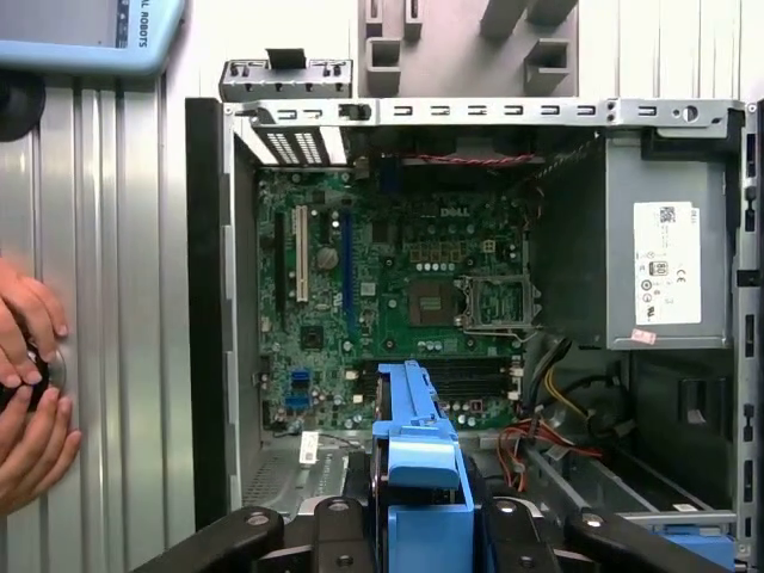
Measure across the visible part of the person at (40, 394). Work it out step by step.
Physical span ≈ 19.6 cm
Opposite edges: (40, 282), (40, 494)
Span in the image = 494 − 282 = 212 px
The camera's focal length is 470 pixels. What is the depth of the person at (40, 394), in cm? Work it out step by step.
Depth = focal length × physical span / span in the image = 470 × 19.6 / 212 = 43.5 cm
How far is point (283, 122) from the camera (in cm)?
27.6
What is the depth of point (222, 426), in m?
0.280
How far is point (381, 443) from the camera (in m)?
0.136
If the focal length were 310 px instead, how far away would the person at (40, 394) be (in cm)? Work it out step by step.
Depth = focal length × physical span / span in the image = 310 × 19.6 / 212 = 28.7 cm
